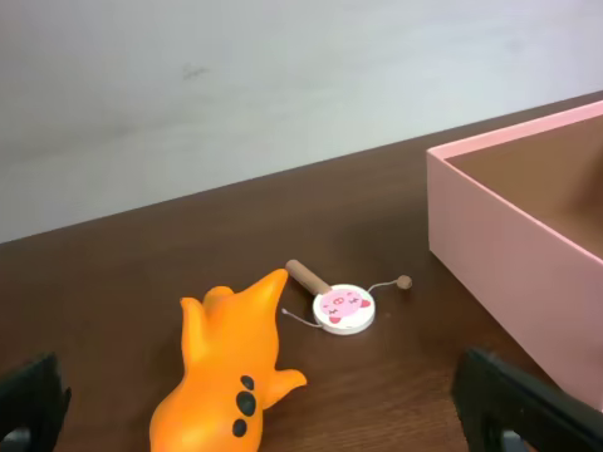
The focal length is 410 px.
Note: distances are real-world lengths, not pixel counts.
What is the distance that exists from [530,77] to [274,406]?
0.60 meters

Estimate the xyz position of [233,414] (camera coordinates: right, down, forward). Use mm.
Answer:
(-37, 101, 214)

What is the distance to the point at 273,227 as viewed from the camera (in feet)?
1.59

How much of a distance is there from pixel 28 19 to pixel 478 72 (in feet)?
2.00

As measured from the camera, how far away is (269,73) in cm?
56.0

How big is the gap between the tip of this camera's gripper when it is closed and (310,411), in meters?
0.20

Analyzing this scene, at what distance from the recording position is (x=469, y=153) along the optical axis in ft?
1.13

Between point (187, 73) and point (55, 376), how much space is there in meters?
0.52

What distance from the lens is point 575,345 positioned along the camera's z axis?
0.23 metres

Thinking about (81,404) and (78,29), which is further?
(78,29)

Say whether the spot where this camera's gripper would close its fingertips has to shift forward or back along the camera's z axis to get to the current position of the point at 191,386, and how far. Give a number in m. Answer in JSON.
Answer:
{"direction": "forward", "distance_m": 0.132}

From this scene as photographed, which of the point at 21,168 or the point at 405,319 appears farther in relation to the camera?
the point at 21,168

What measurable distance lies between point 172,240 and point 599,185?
17.62 inches

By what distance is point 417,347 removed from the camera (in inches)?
11.82

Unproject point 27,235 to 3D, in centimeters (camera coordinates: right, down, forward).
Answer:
(-43.4, 1.5, 60.5)

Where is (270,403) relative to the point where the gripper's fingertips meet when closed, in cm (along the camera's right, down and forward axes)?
(-1.1, 8.1, 16.7)

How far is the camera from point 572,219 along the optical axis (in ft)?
1.28

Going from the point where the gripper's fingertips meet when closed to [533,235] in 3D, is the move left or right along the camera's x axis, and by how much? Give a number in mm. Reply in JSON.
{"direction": "right", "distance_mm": 140}

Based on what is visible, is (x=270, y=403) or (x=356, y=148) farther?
(x=356, y=148)

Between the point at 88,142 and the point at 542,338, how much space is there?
57.2 cm

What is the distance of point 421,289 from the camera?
13.80 inches

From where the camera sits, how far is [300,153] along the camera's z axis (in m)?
0.62

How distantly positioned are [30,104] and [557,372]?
0.64 meters

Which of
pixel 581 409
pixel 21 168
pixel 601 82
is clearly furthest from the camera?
pixel 601 82

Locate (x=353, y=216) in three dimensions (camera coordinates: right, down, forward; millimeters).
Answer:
(58, -11, 471)

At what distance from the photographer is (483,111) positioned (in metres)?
0.64

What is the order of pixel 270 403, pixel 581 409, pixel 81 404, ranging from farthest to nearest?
pixel 81 404, pixel 270 403, pixel 581 409
